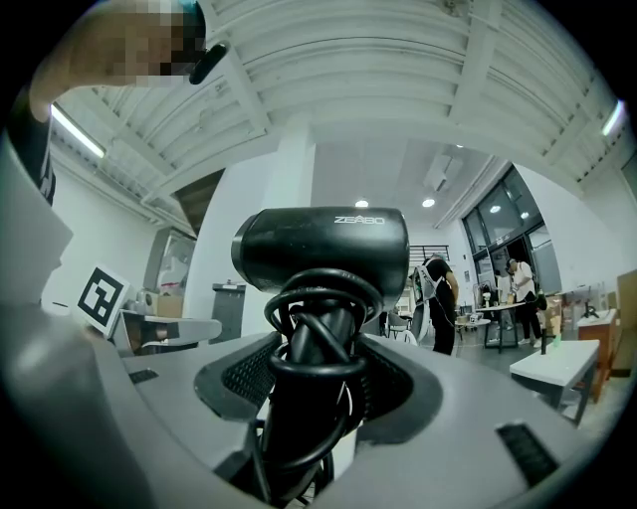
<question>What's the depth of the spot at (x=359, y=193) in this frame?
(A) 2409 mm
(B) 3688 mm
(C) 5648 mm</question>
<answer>C</answer>
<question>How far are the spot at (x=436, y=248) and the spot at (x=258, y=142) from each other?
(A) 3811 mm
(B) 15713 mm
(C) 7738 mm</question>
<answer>C</answer>
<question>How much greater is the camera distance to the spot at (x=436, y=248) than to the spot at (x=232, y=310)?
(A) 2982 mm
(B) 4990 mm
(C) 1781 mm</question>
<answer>B</answer>
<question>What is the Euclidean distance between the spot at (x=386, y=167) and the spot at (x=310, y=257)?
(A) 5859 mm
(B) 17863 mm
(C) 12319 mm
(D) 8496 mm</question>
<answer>A</answer>
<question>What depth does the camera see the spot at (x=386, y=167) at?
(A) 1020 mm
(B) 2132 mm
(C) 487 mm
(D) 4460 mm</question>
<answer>D</answer>
